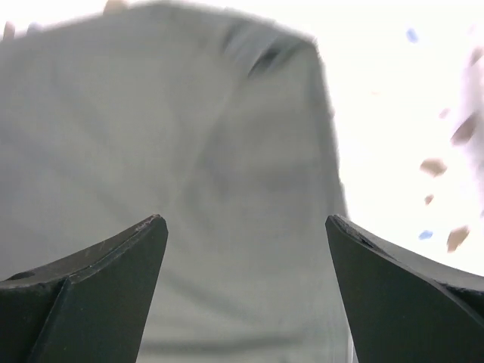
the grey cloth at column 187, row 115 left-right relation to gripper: left
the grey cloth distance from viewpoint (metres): 0.23
